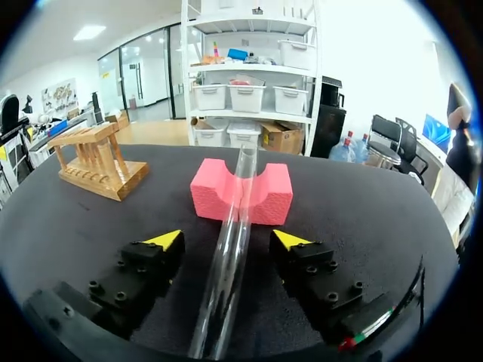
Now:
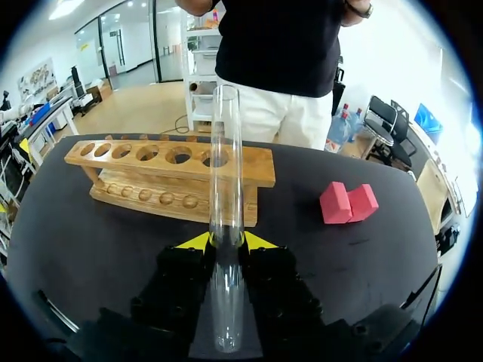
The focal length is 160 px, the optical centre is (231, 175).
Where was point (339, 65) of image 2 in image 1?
[339, 90]
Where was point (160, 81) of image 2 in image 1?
[174, 117]
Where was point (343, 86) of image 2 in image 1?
[344, 111]
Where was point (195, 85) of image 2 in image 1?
[195, 120]
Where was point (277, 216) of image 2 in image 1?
[144, 196]
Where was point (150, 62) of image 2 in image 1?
[167, 99]
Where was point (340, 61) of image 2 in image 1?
[339, 86]
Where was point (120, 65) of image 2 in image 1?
[138, 99]
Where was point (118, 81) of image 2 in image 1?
[137, 114]
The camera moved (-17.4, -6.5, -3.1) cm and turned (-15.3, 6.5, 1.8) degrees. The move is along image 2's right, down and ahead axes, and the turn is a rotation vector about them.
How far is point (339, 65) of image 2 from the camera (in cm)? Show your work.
In image 1: (339, 90)
Lens distortion: too large to triangulate
Depth by eye ≈ 113.5 cm
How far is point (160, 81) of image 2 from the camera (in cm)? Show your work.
In image 1: (174, 117)
Lens distortion: too large to triangulate
Depth by eye ≈ 271.4 cm
